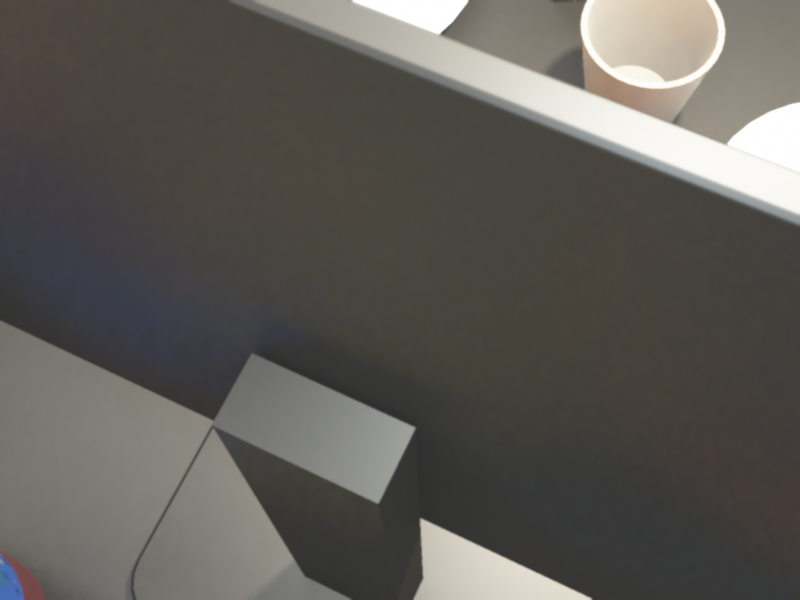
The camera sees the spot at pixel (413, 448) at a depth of 36.0 centimeters.
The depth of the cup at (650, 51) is 70.2 centimeters.
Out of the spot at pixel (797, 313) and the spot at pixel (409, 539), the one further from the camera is the spot at pixel (409, 539).
